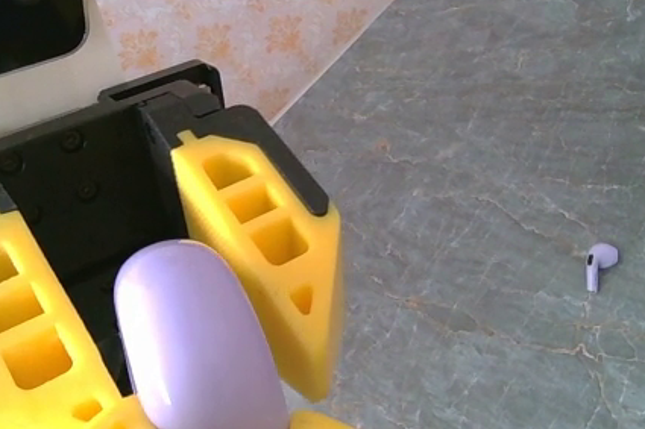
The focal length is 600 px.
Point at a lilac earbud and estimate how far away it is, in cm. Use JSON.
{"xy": [601, 256], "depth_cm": 37.2}
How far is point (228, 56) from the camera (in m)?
0.76
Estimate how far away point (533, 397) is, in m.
0.36
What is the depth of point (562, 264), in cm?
39.8
